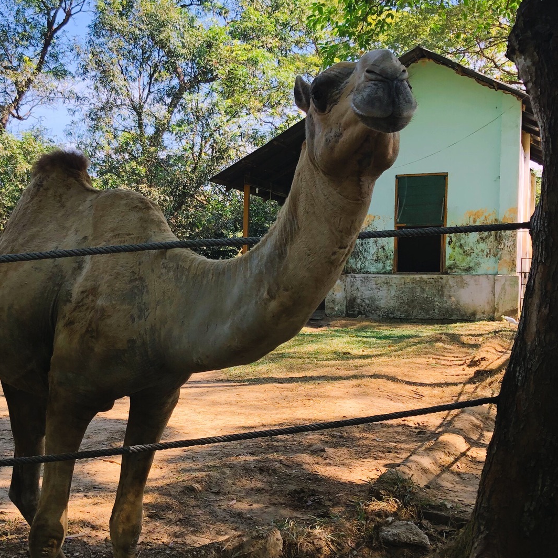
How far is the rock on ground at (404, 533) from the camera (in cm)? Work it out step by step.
Edges: (378, 533), (428, 537)
Physical size ≈ 31.6 cm
Apparent size = sqrt((428 - 378)^2 + (537 - 533)^2) = 50 px
Focal length ≈ 670 px
Depth = focal length * physical size / apparent size = 670 * 31.6 / 50 = 423.4 cm
